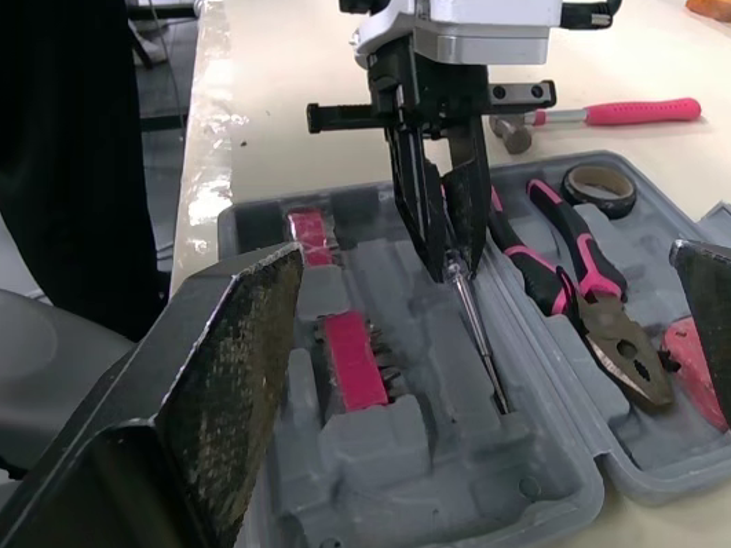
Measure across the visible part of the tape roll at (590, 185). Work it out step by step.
Physical size ≈ 4.2 cm
Edge pixels: (564, 176), (635, 201)
Size in pixels = sqrt((635 - 564)^2 + (201 - 176)^2) = 75 px
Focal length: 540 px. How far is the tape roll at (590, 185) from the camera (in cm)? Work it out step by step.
Distance from the camera = focal length * physical size / size in pixels = 540 * 4.2 / 75 = 30.2 cm
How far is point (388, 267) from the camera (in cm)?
26.5
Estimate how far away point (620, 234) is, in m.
0.283
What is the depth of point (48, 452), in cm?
5.4
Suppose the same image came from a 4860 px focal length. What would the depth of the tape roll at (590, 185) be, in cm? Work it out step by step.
Distance from the camera = focal length * physical size / size in pixels = 4860 * 4.2 / 75 = 272.2 cm
